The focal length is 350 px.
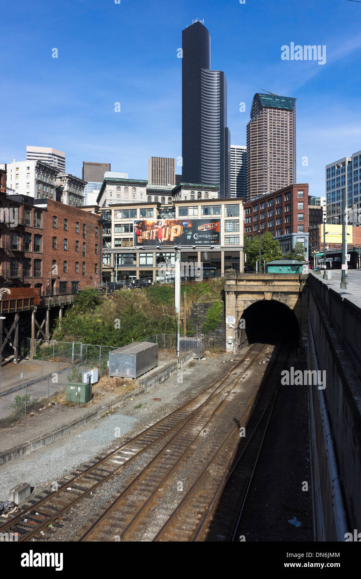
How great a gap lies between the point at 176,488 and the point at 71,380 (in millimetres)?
13544

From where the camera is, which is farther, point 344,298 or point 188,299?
point 188,299

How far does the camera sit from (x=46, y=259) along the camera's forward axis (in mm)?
41375

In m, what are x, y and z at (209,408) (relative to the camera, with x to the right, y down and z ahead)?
(1.75, 7.10, 20.53)

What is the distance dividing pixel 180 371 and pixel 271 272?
19.9m

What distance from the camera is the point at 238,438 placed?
16719mm

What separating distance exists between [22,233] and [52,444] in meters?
27.4

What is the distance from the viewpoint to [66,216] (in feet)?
149

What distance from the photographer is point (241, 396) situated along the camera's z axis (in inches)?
914

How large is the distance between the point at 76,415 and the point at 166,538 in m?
10.4

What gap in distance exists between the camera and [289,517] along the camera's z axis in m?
11.0

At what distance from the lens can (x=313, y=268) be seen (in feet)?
229

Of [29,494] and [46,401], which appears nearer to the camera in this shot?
[29,494]

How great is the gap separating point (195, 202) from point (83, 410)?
174 ft

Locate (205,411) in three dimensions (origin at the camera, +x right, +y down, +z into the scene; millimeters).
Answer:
(1439, 7100, 20031)

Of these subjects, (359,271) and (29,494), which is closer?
(29,494)

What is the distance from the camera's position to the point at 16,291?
31.1 metres

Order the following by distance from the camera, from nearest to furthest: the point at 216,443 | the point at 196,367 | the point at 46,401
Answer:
the point at 216,443 → the point at 46,401 → the point at 196,367

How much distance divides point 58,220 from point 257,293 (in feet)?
86.2

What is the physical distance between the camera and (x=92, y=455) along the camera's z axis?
14617mm

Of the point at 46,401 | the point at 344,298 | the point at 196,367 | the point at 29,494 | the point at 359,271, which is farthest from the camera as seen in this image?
the point at 359,271

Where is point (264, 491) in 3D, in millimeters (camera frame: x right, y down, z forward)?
(3010, 7288, 12430)
